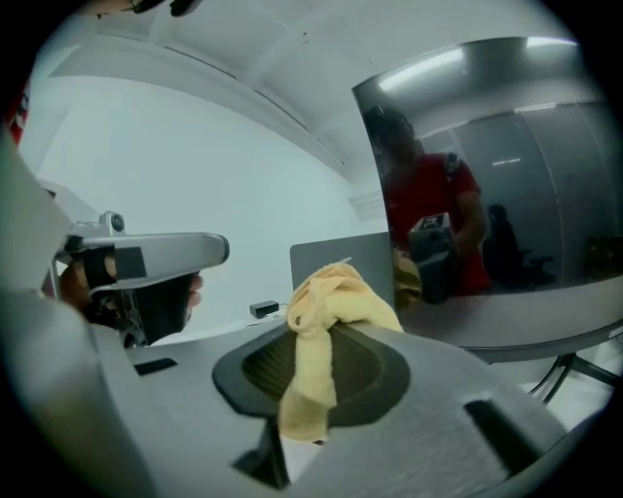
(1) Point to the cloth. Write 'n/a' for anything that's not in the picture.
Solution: 329,312
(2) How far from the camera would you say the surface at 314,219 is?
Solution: approximately 193.4 cm
